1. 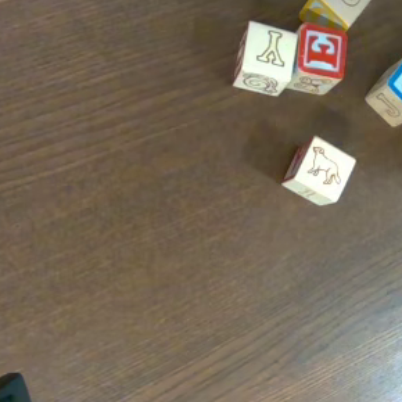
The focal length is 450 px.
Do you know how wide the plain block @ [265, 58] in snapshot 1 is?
3.3 centimetres
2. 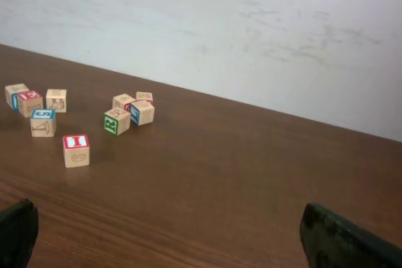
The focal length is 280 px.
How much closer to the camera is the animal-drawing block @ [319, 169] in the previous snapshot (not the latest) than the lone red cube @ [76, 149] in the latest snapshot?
7.3 centimetres
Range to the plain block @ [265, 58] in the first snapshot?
26.2 centimetres
